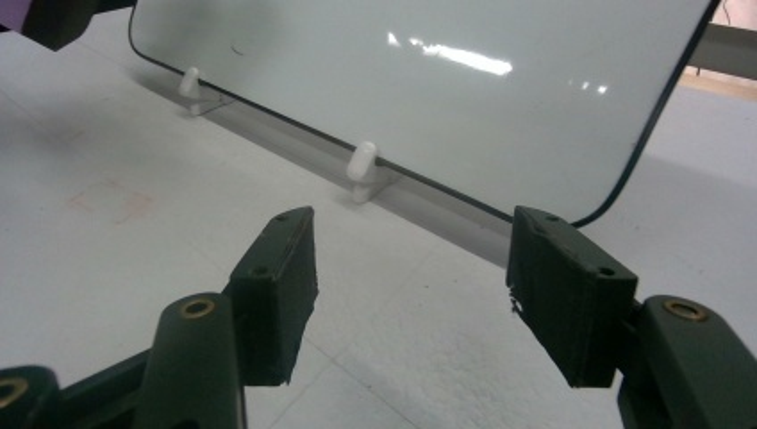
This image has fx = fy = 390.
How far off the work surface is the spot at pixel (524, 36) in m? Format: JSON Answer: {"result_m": 0.090}
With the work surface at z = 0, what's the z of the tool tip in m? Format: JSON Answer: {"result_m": 0.072}
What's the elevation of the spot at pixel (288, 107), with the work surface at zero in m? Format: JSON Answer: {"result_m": 0.032}
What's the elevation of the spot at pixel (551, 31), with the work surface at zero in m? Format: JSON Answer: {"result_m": 0.094}
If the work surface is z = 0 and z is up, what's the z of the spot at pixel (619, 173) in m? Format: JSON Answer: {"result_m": 0.055}
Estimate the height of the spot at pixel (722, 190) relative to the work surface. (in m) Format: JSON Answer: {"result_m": 0.000}
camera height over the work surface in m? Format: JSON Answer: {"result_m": 0.154}
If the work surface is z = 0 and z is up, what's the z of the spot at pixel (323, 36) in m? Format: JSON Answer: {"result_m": 0.069}
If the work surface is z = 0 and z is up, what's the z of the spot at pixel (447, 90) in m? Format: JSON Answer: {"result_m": 0.063}
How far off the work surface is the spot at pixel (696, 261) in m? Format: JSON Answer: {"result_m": 0.000}
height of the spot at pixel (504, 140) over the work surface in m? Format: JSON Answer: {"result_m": 0.053}
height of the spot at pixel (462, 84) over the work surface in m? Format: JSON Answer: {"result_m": 0.067}
